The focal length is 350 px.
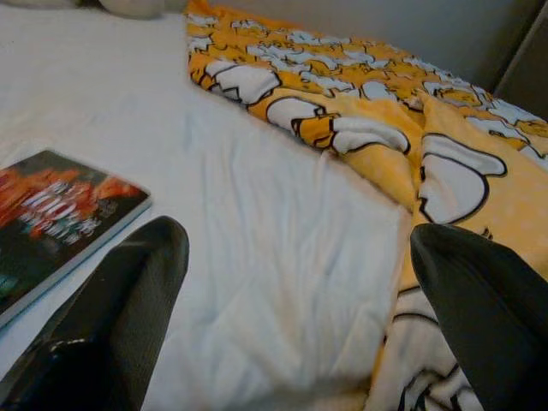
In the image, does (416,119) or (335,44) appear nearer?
(416,119)

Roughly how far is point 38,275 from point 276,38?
0.94m

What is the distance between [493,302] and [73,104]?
582mm

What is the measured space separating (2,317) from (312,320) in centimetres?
23.4

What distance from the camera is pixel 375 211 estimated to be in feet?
1.32

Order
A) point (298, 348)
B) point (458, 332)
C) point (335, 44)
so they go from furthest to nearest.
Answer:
point (335, 44) → point (298, 348) → point (458, 332)

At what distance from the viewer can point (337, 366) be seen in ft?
0.98

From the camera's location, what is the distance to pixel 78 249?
0.29 meters

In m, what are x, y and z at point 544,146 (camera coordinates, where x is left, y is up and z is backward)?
(-0.503, 0.103, -0.642)

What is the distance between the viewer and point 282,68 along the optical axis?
0.78 metres

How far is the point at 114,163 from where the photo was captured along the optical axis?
0.41m

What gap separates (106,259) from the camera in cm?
7.3

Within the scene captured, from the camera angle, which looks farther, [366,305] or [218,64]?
[218,64]

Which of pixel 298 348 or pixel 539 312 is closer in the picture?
pixel 539 312

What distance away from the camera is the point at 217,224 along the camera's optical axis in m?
0.35

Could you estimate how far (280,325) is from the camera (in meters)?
0.29

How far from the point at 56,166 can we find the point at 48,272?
0.489 feet

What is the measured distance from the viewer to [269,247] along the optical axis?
1.124 ft

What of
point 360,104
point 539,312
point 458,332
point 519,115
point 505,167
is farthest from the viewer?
point 519,115

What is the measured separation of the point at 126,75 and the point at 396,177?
51.2 centimetres

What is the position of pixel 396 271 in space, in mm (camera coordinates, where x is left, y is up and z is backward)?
(-120, -69, -340)

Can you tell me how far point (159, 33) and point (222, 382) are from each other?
0.89 metres

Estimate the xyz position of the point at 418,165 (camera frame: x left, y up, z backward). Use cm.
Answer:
(-18.4, 4.7, -44.2)
